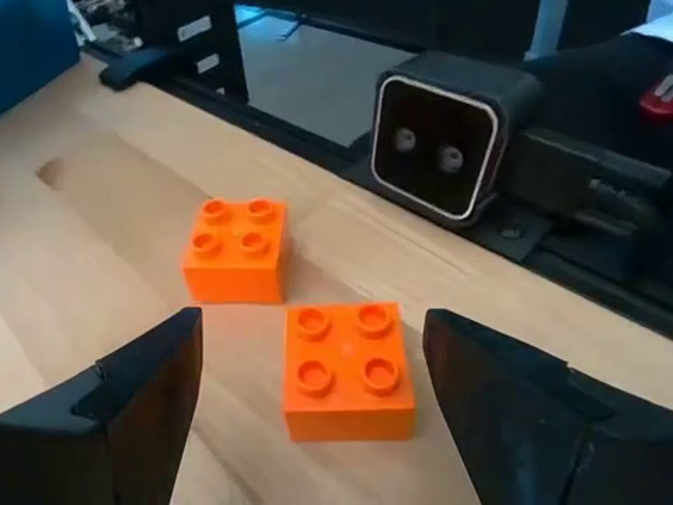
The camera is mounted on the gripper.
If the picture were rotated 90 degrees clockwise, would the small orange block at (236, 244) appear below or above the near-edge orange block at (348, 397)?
above
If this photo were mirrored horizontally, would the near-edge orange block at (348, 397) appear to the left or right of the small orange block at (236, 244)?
left
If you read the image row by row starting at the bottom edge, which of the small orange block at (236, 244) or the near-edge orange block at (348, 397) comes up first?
the near-edge orange block
